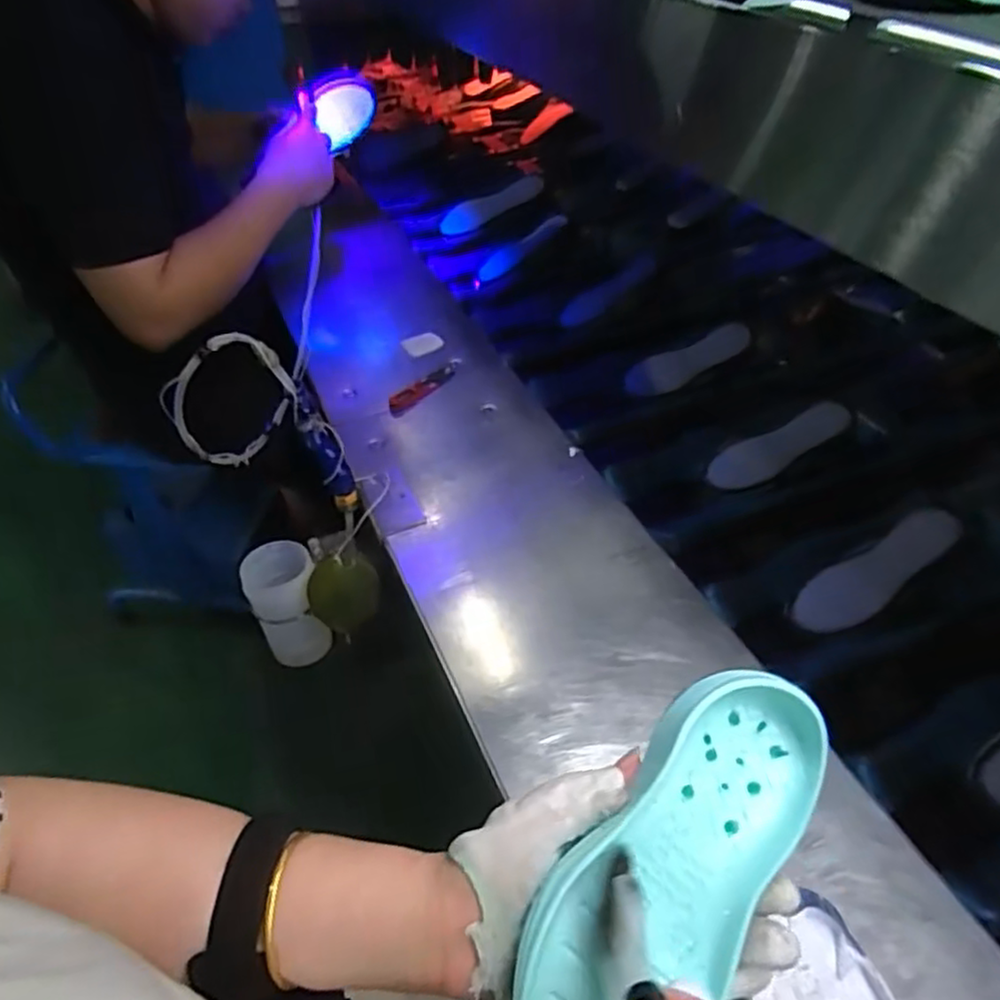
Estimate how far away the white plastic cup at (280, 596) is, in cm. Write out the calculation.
Opposite edges: (269, 543), (302, 667)
Physical size across the view ≈ 13.7 cm
Size in pixels = √((302 - 269)² + (667 - 543)²) = 128 px
Focal length ≈ 690 px
Distance = focal length · physical size / size in pixels = 690 · 13.7 / 128 = 73.9 cm
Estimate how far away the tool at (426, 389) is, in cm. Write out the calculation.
Opposite edges: (389, 410), (456, 369)
Physical size across the view ≈ 9.4 cm
Size in pixels = √((456 - 389)² + (410 - 369)²) = 79 px
Distance = focal length · physical size / size in pixels = 690 · 9.4 / 79 = 82.1 cm
